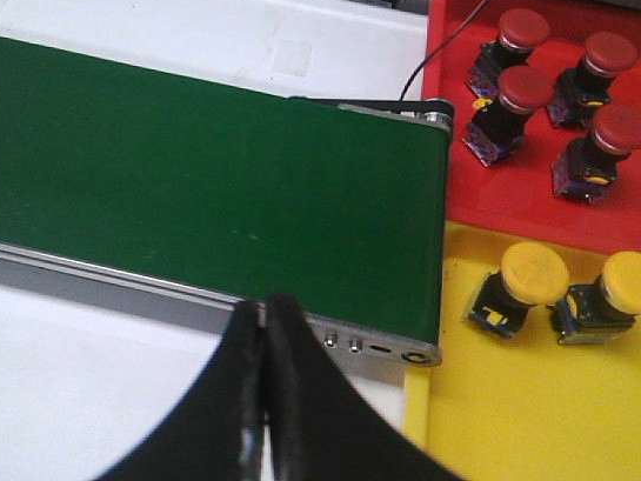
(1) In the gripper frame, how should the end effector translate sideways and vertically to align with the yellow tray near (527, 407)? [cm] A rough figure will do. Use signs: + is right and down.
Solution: [16, 19]
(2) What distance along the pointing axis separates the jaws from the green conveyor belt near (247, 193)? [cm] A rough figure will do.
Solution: 23
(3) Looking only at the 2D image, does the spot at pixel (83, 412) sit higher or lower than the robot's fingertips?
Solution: Lower.
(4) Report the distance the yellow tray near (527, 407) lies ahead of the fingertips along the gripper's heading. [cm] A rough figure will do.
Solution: 19
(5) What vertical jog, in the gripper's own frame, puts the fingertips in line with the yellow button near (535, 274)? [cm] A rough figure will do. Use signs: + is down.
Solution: 9
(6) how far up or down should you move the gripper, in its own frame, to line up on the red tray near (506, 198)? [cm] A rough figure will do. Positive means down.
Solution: 9
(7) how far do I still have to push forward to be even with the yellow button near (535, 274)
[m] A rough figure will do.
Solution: 0.19
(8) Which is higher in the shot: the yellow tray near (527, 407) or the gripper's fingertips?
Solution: The gripper's fingertips.
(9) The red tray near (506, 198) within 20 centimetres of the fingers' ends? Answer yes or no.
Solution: No.
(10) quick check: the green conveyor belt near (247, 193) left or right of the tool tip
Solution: left
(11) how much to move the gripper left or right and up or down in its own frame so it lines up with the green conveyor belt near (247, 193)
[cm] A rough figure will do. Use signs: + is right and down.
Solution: [-1, 6]
